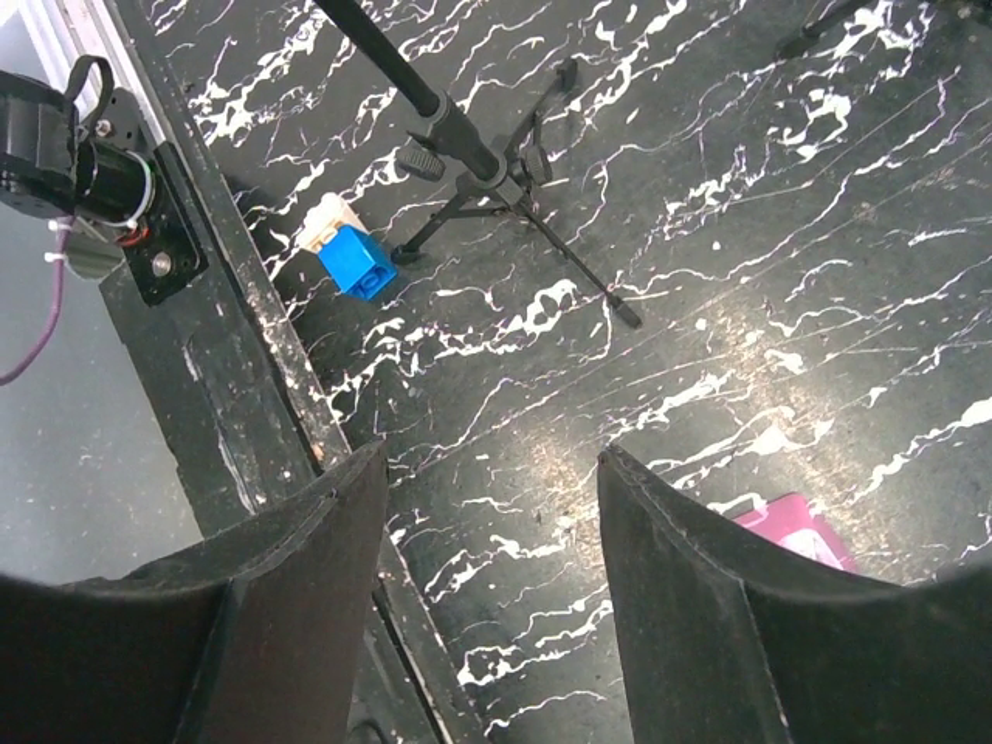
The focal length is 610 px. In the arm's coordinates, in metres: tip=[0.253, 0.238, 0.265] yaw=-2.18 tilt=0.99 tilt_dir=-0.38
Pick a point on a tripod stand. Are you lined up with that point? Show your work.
Tripod stand: pixel (504, 171)
Spot straight below the gripper: (624, 443)
Gap right in the picture ≈ -0.051 m
Gap up in the picture ≈ 0.151 m
Picture right, in the arm's axes = (cos(yaw), sin(yaw)) = (cos(-2.18), sin(-2.18)) = (-0.572, -0.820)
Picture up, in the arm's axes = (-sin(yaw), cos(yaw)) = (0.820, -0.572)
Move = gap right × picture right + gap up × picture up = -0.051 × (-0.572, -0.820) + 0.151 × (0.820, -0.572) = (0.153, -0.045) m
New position = tip + move = (0.253, 0.238) + (0.153, -0.045) = (0.406, 0.193) m
Length of the move = √(0.153² + (-0.045)²) = 0.159 m
Lined up (within 0.02 m)? 0.159 ≥ 0.02, so no
